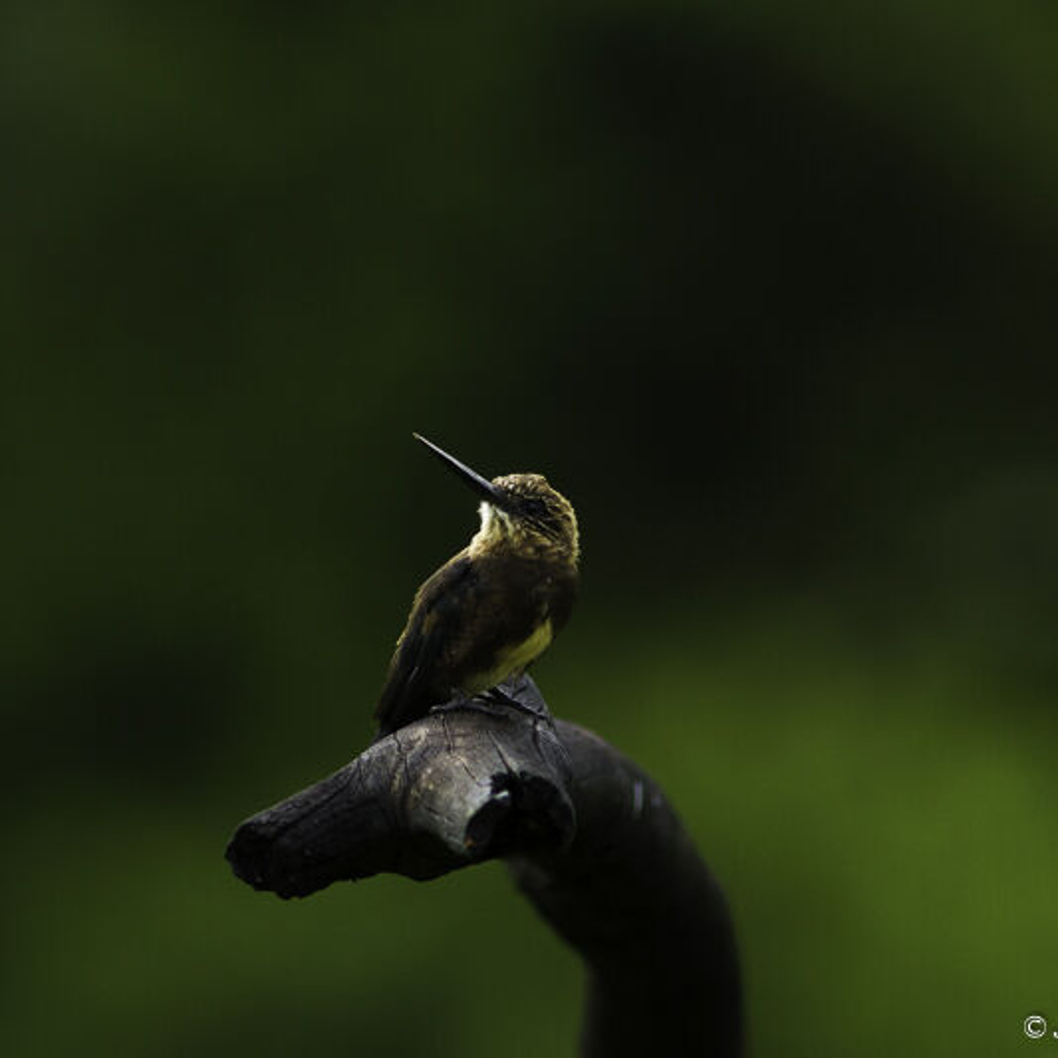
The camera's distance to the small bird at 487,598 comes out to 888 mm.
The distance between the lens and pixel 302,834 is 740 mm.
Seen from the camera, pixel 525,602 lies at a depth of 890 mm.
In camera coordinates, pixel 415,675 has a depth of 895 mm.
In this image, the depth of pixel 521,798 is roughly 755 mm.
